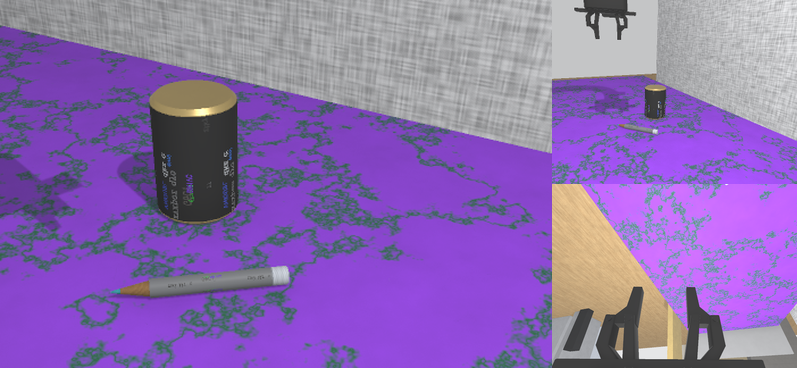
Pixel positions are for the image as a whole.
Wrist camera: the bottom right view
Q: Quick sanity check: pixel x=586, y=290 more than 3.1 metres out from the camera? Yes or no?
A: no
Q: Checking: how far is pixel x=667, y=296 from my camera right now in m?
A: 0.65
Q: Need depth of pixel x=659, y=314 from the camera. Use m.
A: 2.47
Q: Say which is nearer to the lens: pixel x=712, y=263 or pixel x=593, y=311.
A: pixel x=712, y=263
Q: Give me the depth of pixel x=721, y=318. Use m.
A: 0.87
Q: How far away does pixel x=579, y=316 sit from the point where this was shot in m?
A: 2.19
